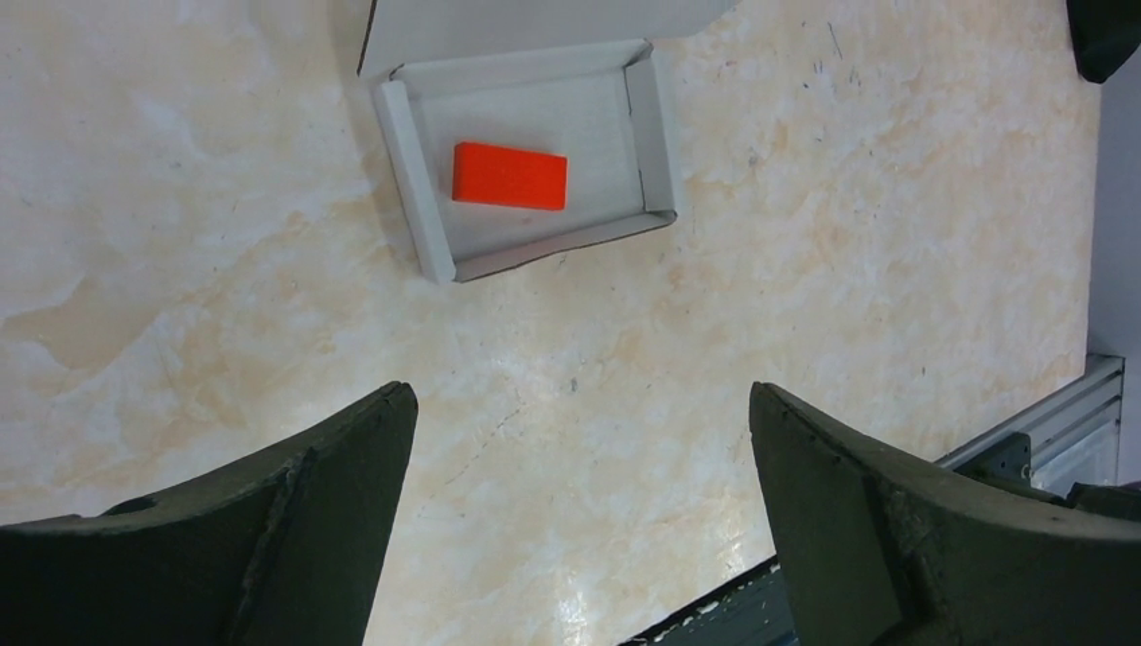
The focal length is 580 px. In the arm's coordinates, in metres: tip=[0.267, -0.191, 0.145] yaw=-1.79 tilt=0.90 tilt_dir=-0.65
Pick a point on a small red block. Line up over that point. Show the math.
Small red block: pixel (505, 175)
Going straight down, the gripper lands at: (444, 344)
Gap right in the picture ≈ 0.022 m
Gap up in the picture ≈ 0.075 m
Picture right, in the arm's axes = (cos(yaw), sin(yaw)) = (cos(-1.79), sin(-1.79)) = (-0.217, -0.976)
Picture up, in the arm's axes = (-sin(yaw), cos(yaw)) = (0.976, -0.217)
Move = gap right × picture right + gap up × picture up = 0.022 × (-0.217, -0.976) + 0.075 × (0.976, -0.217) = (0.068, -0.038) m
Target = tip + move = (0.267, -0.191) + (0.068, -0.038) = (0.335, -0.229) m
Length of the move = √(0.068² + (-0.038)²) = 0.078 m
Lined up already (within 0.02 m)? 0.078 ≥ 0.02, so no
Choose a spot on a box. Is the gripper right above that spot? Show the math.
Box: pixel (536, 74)
Going straight down, the gripper lands at: (444, 344)
Gap right in the picture ≈ 0.040 m
Gap up in the picture ≈ 0.123 m
Picture right, in the arm's axes = (cos(yaw), sin(yaw)) = (cos(-1.79), sin(-1.79)) = (-0.217, -0.976)
Picture up, in the arm's axes = (-sin(yaw), cos(yaw)) = (0.976, -0.217)
Move = gap right × picture right + gap up × picture up = 0.040 × (-0.217, -0.976) + 0.123 × (0.976, -0.217) = (0.111, -0.066) m
Target = tip + move = (0.267, -0.191) + (0.111, -0.066) = (0.378, -0.257) m
Length of the move = √(0.111² + (-0.066)²) = 0.129 m
Lined up (within 0.02 m)? 0.129 ≥ 0.02, so no
